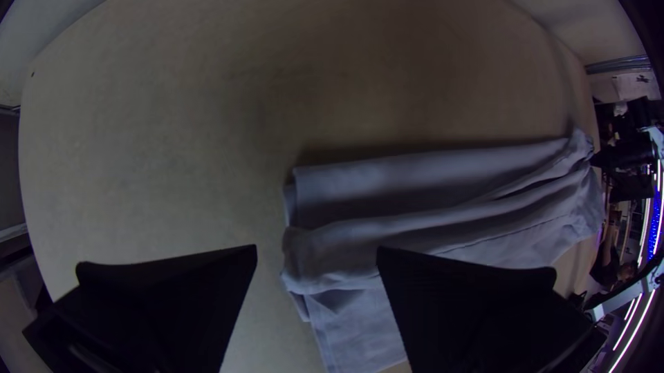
Depth reading at the spot at <124, 131>? No need to be exact.
=> about 13cm
From where this photo was taken, how far away is the spot at <402, 180>? No need to be exact.
=> about 16cm
Relative to the spot at <298, 332>, how far back does the spot at <504, 63> sit? No need to be exact.
=> about 3cm
Guess how far the spot at <290, 69> is from the lens. No need to be exact.
=> about 15cm
What depth would a depth sensor at the camera report for the spot at <301, 231>? No need to be exact.
=> about 15cm
depth of the spot at <463, 25>
No need to be exact.
=> about 18cm
What's the distance between the spot at <463, 25> and the spot at <298, 332>? No need to be exact.
=> about 34cm
